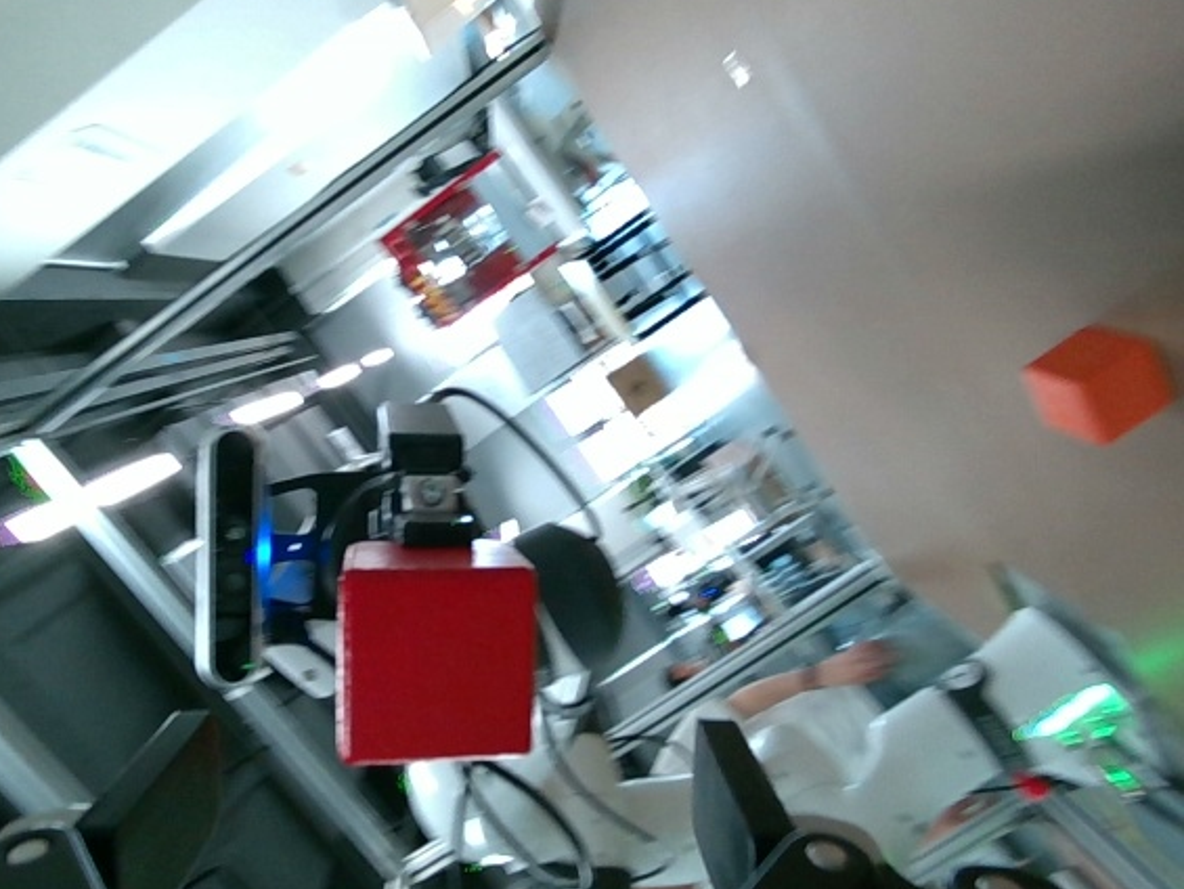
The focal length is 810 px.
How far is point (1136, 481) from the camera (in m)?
0.589
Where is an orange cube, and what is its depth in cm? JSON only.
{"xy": [1101, 386], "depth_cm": 48.3}
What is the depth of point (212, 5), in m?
2.549
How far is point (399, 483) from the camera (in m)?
0.324
